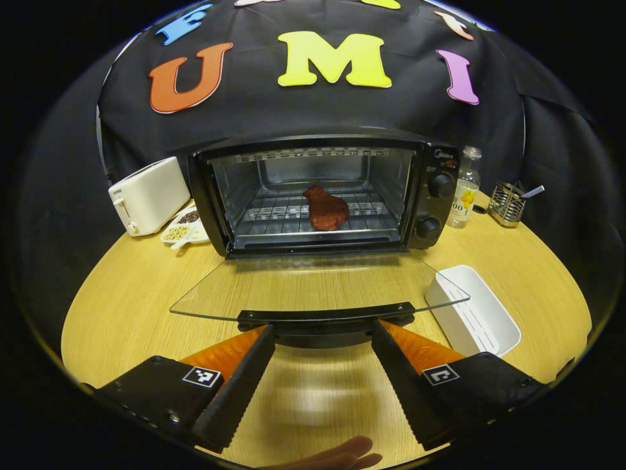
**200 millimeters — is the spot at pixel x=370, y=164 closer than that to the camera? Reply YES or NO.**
NO

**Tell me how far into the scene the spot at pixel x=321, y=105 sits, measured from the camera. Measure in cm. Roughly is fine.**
46 centimeters

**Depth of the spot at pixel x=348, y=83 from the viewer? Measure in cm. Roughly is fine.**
42 centimeters

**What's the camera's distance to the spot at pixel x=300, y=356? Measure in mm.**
179 millimeters

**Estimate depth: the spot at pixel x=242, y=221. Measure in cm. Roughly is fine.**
31 centimeters

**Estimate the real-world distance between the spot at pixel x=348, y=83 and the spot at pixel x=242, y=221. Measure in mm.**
507 millimeters

